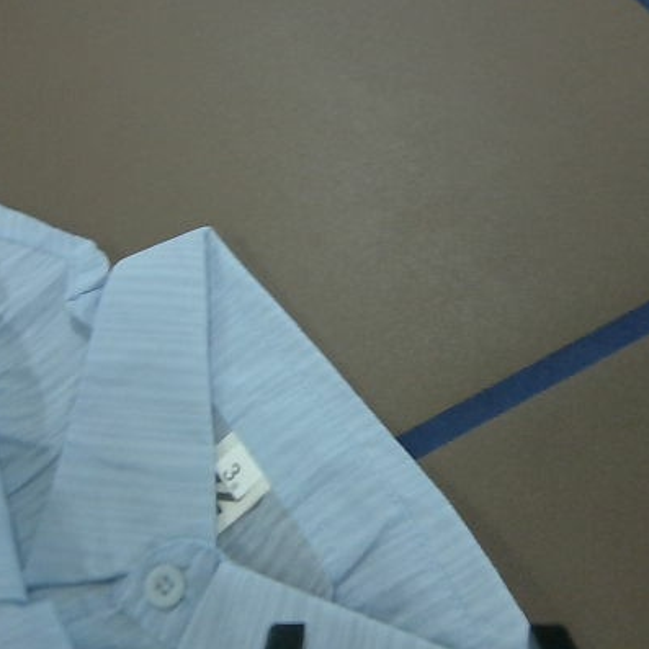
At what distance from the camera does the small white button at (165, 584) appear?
23.2cm.
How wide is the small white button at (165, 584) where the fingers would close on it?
1.3cm.
